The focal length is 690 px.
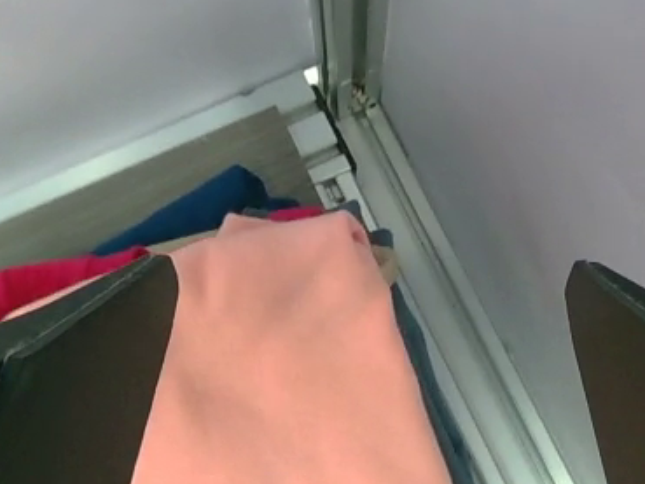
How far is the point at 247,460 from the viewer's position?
233 millimetres

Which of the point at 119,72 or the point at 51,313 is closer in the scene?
the point at 51,313

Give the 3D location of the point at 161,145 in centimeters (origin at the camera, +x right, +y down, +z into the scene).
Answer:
(-9.0, -5.4, 39.0)

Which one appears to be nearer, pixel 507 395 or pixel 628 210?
pixel 628 210

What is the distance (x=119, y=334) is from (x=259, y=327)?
4.63 inches

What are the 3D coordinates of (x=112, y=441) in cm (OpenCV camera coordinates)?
(-3.6, 3.4, 12.3)

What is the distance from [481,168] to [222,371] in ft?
0.444

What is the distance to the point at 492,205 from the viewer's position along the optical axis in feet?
0.971

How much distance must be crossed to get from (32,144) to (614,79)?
294mm

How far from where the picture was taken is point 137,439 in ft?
0.447

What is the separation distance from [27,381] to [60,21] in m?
0.221

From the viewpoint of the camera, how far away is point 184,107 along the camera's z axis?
38.3 centimetres

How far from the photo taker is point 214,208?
328 millimetres

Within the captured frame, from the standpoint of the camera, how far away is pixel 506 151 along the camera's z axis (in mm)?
251

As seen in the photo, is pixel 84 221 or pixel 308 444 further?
pixel 84 221

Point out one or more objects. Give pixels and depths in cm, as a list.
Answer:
- red shirt (27, 287): 29.4 cm

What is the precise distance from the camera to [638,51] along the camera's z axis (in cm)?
14.5

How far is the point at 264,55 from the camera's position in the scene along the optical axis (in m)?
0.364
